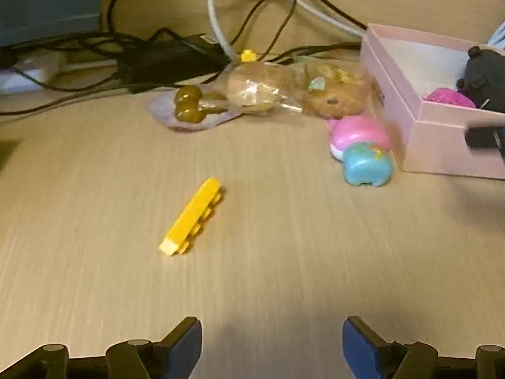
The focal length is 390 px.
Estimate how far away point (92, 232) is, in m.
0.243
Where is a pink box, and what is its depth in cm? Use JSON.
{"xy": [446, 149], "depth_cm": 29.7}
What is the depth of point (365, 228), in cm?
26.6
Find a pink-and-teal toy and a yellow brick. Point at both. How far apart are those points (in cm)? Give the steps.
Pink-and-teal toy: pixel (362, 149), depth ≈ 28.1 cm
Yellow brick: pixel (192, 217), depth ≈ 24.2 cm
Difference in the image plane ≈ 12.9 cm
Depth difference = 28.1 - 24.2 = 3.9 cm
Straight-line distance = √(difference in the image plane² + depth difference²) = √(12.9² + 3.9²) = 13.5 cm
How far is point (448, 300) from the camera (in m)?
0.229
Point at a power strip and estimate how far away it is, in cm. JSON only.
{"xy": [4, 76], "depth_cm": 35.3}
